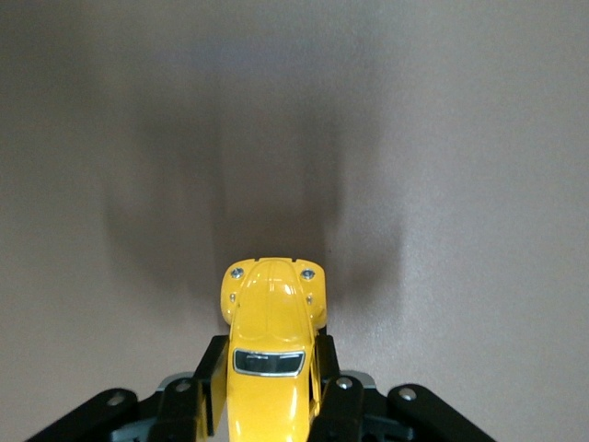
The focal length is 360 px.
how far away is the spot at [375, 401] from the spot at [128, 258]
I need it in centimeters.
The vector from the spot at [128, 258] to the spot at [375, 401] has a length of 13 centimetres.
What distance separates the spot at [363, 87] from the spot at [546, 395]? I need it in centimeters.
The estimated distance from the spot at [546, 395] to the spot at [363, 87] is 17 centimetres.
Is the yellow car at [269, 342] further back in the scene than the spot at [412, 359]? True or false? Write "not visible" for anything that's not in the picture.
False.
